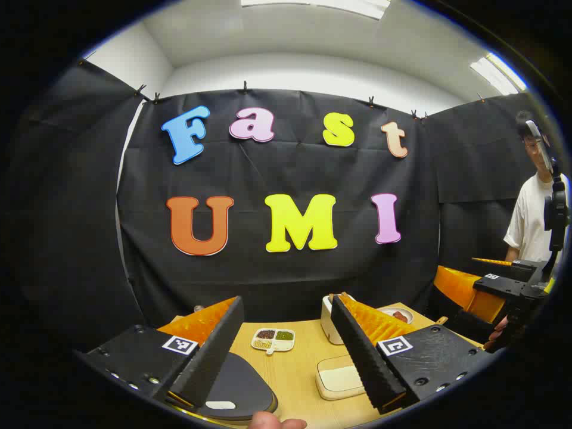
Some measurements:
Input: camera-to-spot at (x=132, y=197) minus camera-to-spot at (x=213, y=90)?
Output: -17.2 centimetres
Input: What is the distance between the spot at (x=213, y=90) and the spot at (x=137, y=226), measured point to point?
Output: 97.1 centimetres
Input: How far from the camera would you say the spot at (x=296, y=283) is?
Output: 79.2 centimetres
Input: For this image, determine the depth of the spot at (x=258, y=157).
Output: 84.2 centimetres
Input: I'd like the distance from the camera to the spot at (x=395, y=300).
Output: 74.9 centimetres
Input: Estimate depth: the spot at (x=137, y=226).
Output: 68.9 centimetres
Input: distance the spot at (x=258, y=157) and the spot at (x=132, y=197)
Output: 66.3 centimetres
